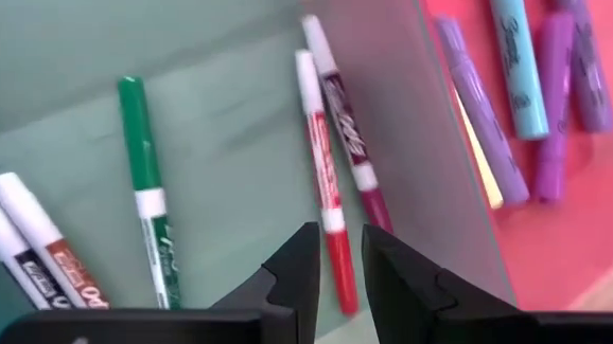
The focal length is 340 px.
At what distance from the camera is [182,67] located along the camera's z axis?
150 millimetres

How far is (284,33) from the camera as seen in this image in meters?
0.163

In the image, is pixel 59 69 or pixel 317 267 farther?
pixel 59 69

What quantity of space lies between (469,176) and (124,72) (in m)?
0.144

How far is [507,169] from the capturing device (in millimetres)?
195

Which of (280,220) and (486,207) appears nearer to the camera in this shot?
(486,207)

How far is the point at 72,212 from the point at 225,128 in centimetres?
7.0

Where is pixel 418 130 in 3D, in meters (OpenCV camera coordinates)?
(0.046, -0.017, 0.141)

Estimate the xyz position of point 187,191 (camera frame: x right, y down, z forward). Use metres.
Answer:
(-0.053, 0.009, 0.153)

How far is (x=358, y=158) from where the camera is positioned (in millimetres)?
168

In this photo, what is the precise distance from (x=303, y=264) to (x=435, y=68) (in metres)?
0.089

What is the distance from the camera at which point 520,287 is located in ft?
0.728

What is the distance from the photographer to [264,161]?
163 mm

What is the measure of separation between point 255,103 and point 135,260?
87 mm

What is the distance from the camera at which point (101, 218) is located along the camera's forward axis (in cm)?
14.2

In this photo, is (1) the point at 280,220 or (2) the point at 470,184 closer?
(2) the point at 470,184

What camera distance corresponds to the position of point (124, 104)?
0.450ft

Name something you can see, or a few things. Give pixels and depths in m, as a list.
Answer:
- red marker [323, 179]: 0.168 m
